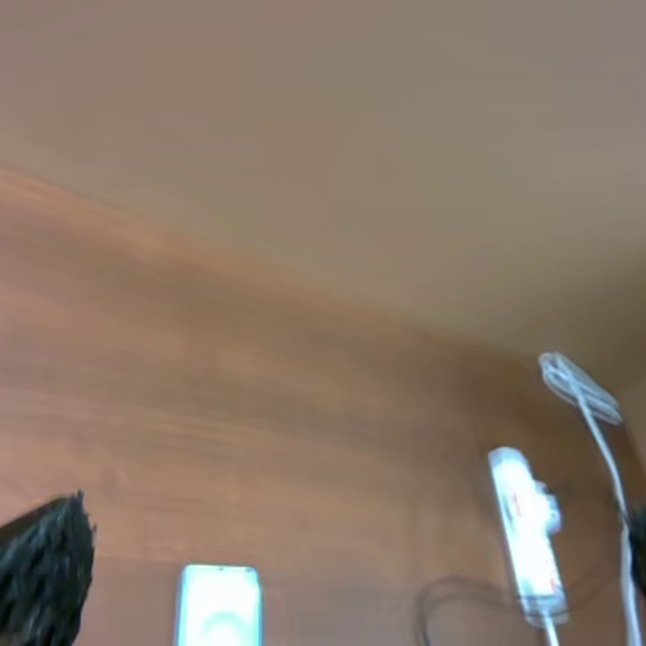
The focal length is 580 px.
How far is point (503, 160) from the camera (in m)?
0.67
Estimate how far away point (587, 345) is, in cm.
102.1
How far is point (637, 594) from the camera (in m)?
0.84
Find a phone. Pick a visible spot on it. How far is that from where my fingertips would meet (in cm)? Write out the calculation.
Where the fingertips would meet: at (369, 530), depth ≈ 9.5 cm
Phone: at (219, 589), depth ≈ 49.9 cm
Forward = object depth - fingertip depth = 49.9 - 9.5 = 40.4 cm
Right of the fingertips ≈ -13.3 cm
Down from the fingertips ≈ 19.5 cm
Straight-line distance = √(forward² + right² + down²) = √(40.4² + (-13.3)² + 19.5²) = 46.8 cm
